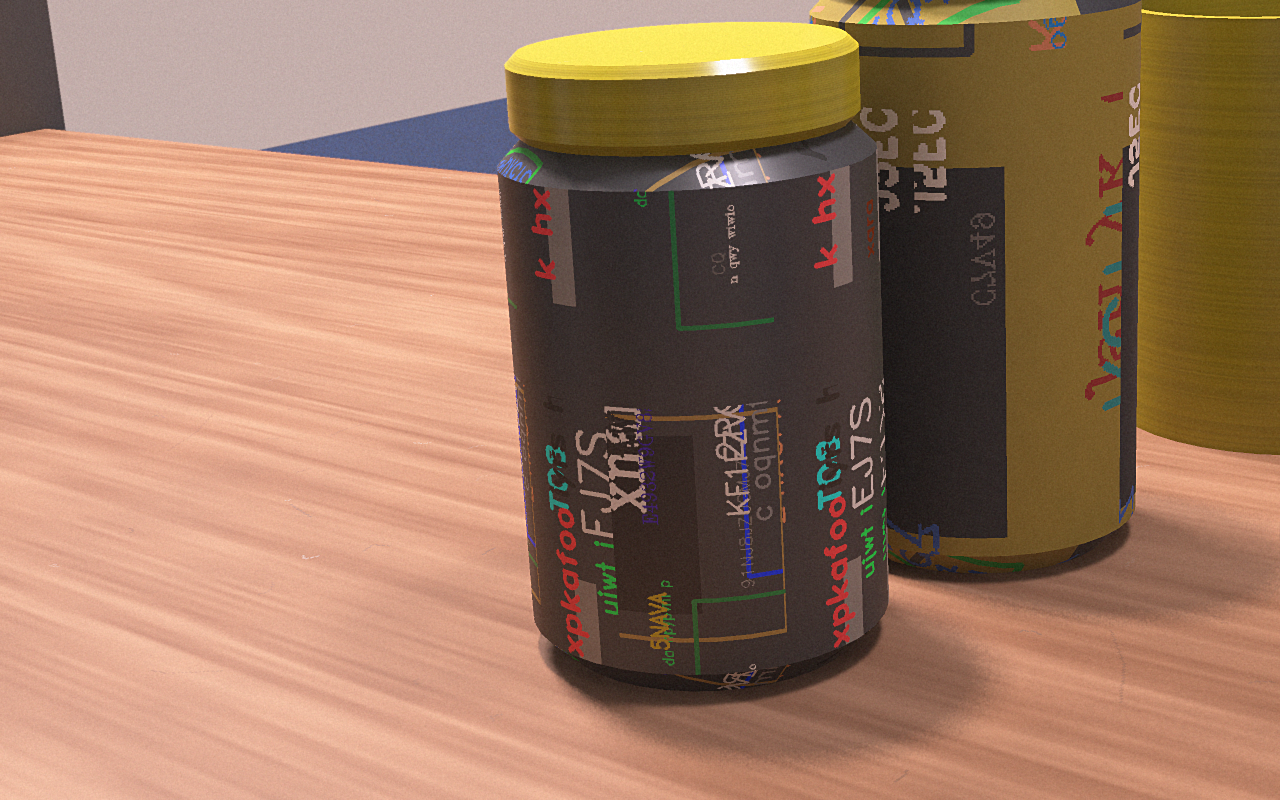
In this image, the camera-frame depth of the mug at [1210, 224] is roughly 45.6 cm.
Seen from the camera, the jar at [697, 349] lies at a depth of 33.6 cm.
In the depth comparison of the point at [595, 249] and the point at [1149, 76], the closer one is the point at [595, 249].
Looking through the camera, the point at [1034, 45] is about 37.0 cm away.
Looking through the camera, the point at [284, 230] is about 78.8 cm away.
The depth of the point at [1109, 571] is 40.3 cm.
